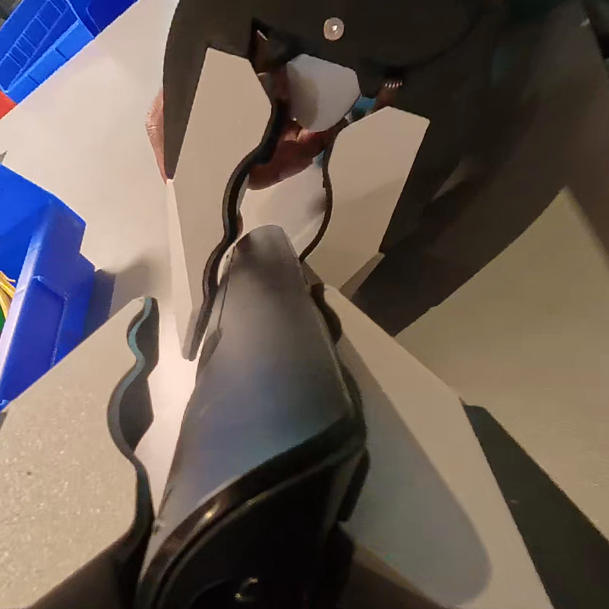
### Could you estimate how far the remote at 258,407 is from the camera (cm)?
Around 7.3 centimetres

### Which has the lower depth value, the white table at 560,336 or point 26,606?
Point 26,606

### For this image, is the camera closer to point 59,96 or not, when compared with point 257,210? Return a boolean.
False

